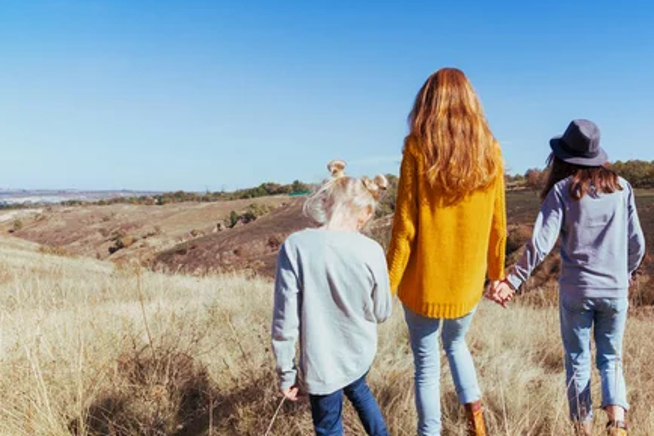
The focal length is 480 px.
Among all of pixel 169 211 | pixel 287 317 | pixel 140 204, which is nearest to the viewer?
pixel 287 317

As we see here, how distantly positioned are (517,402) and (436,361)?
997mm

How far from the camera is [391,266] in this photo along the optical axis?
2.47 m

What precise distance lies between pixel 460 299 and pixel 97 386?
248 centimetres

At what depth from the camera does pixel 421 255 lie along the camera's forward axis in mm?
2456

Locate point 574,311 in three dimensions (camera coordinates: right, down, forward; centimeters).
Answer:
(141, 53, 265)

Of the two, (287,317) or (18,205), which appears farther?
(18,205)

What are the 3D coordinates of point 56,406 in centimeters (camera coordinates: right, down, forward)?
(-165, 115, 298)

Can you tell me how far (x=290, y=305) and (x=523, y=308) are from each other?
568 centimetres

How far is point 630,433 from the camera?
2571 millimetres

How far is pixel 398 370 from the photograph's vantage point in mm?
3796

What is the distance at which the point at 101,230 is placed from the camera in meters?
27.6

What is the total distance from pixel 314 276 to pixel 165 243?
70.5 ft

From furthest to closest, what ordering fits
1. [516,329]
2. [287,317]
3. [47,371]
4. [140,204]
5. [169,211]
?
[140,204]
[169,211]
[516,329]
[47,371]
[287,317]

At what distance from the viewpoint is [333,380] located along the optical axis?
6.90 ft

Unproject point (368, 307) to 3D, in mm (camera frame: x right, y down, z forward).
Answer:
(192, 408, 2179)

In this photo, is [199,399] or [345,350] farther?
[199,399]

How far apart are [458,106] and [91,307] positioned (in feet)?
15.1

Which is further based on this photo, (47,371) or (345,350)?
(47,371)

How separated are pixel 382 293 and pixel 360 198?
0.44 meters

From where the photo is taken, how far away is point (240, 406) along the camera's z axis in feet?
10.3

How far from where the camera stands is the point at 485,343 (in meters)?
4.74

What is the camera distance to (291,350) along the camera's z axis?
2090 mm
